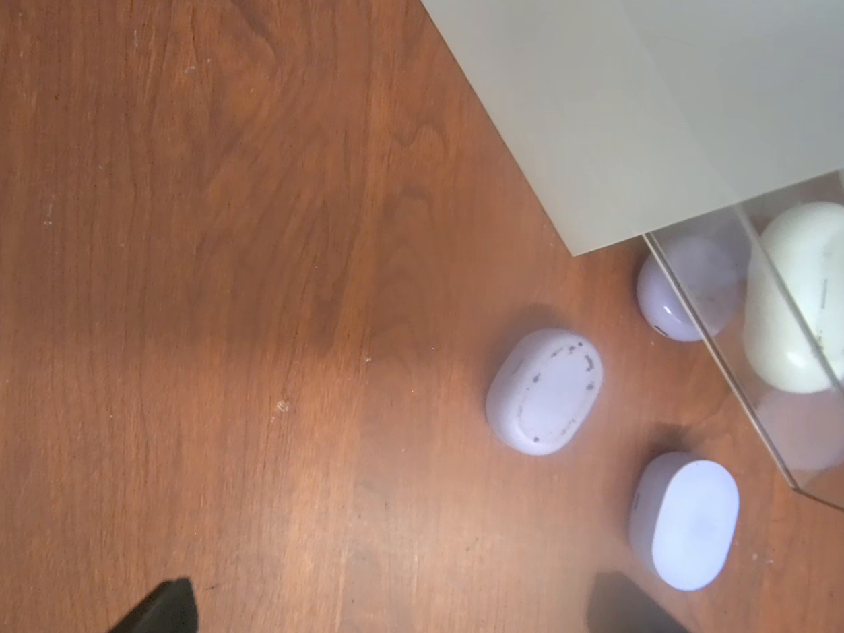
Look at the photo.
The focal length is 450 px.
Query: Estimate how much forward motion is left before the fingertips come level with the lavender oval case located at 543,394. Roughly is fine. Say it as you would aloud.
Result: one hundred six millimetres
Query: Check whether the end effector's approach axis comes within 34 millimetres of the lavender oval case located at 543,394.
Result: no
